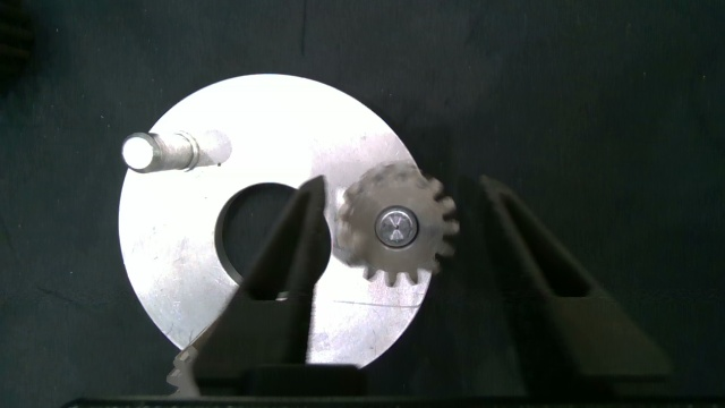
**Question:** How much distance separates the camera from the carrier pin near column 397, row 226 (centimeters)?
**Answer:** 11 cm.

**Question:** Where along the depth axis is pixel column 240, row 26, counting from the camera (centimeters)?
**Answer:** Around 15 cm.

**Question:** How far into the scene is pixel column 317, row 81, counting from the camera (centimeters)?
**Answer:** That's 15 cm.

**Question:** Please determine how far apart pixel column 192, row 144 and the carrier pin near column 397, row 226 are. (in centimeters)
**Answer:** Estimated: 10 cm.

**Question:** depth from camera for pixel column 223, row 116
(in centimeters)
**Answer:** About 15 cm.

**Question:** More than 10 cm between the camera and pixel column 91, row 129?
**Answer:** Yes.

